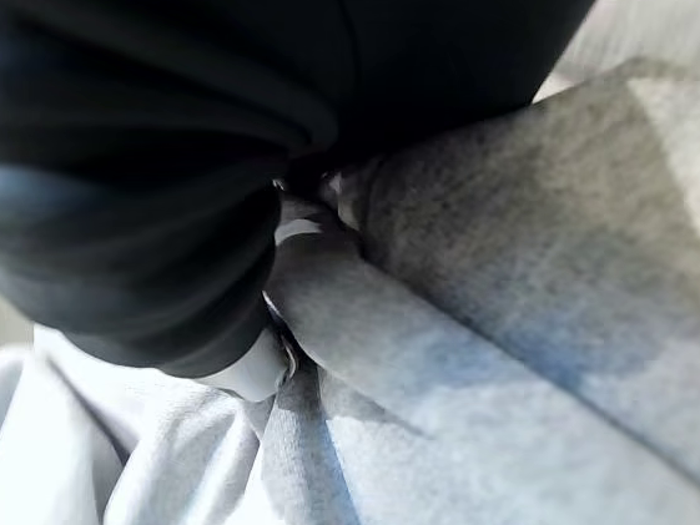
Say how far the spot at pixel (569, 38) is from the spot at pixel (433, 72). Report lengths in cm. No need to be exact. 3 cm.
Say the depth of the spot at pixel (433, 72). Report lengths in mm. 74 mm.
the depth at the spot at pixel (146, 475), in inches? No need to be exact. 4 in.
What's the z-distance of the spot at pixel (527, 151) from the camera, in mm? 96 mm.
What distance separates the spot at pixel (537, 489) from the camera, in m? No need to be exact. 0.07 m.
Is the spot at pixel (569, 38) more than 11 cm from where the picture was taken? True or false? False.
